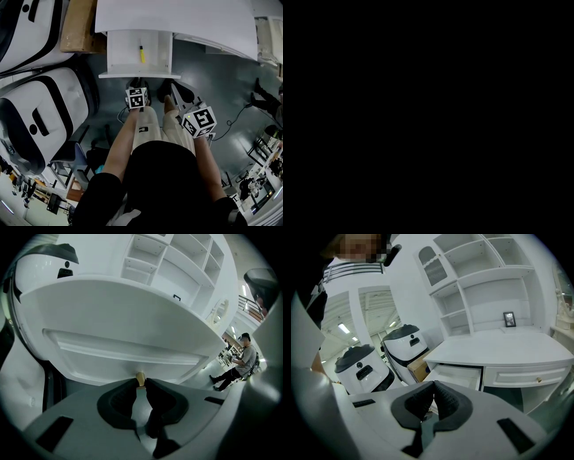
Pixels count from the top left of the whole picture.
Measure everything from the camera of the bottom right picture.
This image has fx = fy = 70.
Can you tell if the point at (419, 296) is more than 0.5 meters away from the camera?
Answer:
yes
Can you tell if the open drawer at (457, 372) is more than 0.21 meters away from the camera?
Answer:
yes
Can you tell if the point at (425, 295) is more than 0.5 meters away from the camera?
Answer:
yes
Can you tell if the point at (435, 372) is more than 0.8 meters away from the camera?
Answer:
no
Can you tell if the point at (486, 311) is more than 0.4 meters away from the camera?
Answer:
yes
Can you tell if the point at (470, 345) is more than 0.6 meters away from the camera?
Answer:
no
